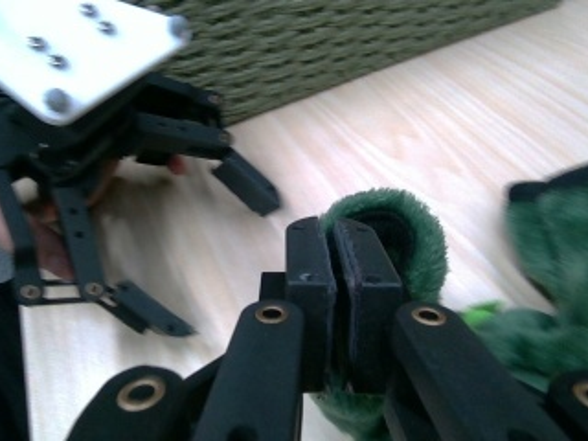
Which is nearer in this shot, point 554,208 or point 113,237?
point 554,208

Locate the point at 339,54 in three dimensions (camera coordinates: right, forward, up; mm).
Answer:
(32, 283, 118)

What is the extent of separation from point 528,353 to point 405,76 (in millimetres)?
229

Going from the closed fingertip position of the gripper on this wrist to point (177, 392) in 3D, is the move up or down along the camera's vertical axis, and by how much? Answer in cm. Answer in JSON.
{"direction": "down", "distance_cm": 1.7}

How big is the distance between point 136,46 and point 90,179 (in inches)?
2.75

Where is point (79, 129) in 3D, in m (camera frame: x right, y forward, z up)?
(-0.087, 0.160, 0.037)

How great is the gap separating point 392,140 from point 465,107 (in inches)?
2.41

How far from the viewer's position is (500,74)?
0.297 metres

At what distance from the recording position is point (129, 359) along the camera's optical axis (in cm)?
19.3

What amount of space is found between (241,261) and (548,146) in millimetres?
201

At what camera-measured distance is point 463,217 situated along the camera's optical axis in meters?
0.223

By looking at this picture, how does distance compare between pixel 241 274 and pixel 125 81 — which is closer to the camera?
pixel 125 81

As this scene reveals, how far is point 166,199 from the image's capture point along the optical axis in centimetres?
25.3

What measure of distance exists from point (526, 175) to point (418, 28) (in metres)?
0.138

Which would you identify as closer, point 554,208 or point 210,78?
point 554,208

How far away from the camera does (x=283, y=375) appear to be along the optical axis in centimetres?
5.6

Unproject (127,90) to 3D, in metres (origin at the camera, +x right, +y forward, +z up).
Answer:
(-0.072, 0.170, 0.056)

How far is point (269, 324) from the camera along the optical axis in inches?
2.64

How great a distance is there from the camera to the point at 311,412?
0.171 metres

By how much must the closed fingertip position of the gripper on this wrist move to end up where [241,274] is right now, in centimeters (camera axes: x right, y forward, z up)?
(-3.5, 10.3, -2.3)

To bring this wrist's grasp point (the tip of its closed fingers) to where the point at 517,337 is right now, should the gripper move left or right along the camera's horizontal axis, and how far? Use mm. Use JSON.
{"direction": "right", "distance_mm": 72}

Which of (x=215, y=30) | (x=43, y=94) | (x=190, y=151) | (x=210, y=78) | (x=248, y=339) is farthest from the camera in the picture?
(x=210, y=78)

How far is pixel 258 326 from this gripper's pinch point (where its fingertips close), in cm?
4.9

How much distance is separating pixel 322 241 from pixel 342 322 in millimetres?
19

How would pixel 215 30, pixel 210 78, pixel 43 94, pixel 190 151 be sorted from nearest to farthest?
pixel 43 94 < pixel 190 151 < pixel 215 30 < pixel 210 78

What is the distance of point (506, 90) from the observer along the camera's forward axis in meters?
0.285

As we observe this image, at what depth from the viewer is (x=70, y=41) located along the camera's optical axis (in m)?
0.128
